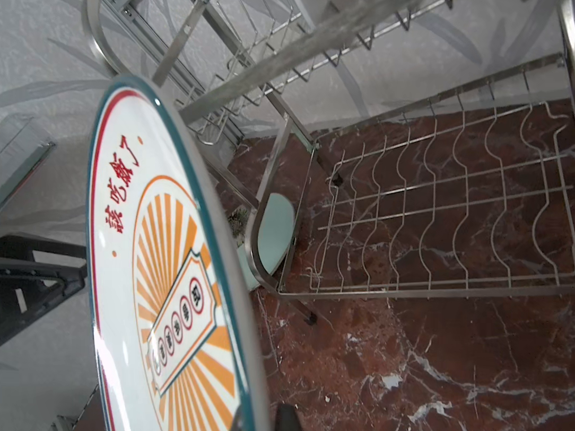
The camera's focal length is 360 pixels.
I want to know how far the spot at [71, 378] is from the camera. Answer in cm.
73.8 centimetres

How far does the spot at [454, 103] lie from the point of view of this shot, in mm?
555 millimetres

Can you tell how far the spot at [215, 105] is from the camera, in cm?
21.9 centimetres

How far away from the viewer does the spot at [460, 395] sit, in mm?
355 millimetres

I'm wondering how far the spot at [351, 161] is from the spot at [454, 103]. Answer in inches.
6.8 inches

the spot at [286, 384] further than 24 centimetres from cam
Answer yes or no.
yes

